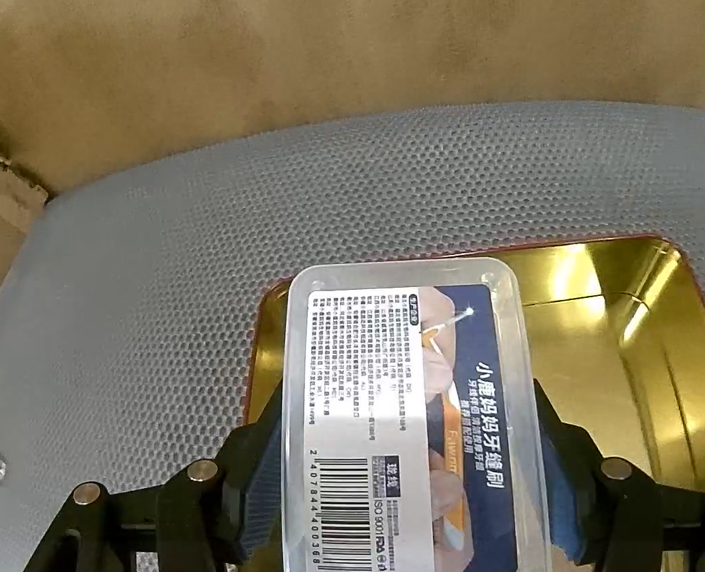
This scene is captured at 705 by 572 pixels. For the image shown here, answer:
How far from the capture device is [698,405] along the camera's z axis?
0.12 m

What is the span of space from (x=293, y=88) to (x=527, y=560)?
305mm

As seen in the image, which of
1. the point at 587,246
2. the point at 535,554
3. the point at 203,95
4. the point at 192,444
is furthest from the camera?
the point at 203,95

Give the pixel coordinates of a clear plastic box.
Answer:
(412,444)

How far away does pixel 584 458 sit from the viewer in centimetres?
7.2

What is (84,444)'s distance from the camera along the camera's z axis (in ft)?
0.69

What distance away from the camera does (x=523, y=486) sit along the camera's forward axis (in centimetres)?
7.5

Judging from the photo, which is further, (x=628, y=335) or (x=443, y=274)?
(x=628, y=335)

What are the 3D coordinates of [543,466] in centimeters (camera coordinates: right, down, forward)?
(4.0, 4.0, 7.7)

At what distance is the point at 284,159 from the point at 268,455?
0.24m

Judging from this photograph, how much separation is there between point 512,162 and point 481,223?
0.171 ft

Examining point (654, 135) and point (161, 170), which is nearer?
point (654, 135)

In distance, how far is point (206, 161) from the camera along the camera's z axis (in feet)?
1.03

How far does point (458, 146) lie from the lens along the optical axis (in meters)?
0.25

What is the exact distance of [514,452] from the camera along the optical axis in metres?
0.08

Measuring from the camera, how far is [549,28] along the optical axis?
0.695 feet

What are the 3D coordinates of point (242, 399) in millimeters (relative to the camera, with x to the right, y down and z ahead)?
(-56, 57, 202)

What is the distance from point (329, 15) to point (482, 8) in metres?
0.10

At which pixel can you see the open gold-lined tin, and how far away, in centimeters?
(651,362), 15.2 centimeters
